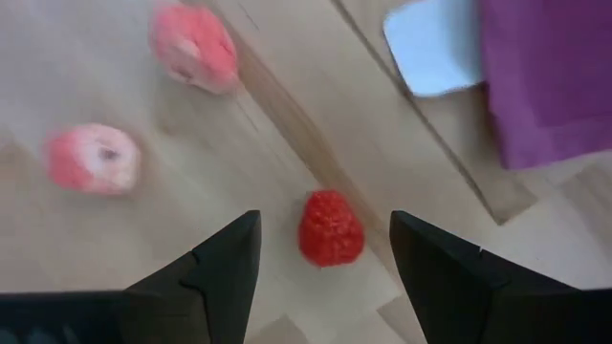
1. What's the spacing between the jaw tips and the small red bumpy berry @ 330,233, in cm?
That's about 0.7cm.
